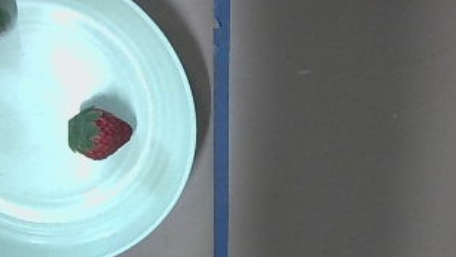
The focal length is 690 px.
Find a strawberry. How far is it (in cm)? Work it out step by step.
Location: (97, 132)
Endpoints: (69, 121), (121, 146)
Apparent size = √((121 − 69)² + (146 − 121)²) = 58 px
Actual size ≈ 3.5 cm
Depth = focal length × actual size / apparent size = 690 × 3.5 / 58 = 41.6 cm
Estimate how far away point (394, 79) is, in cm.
41.8
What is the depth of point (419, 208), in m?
0.449
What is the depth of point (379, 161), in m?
0.438
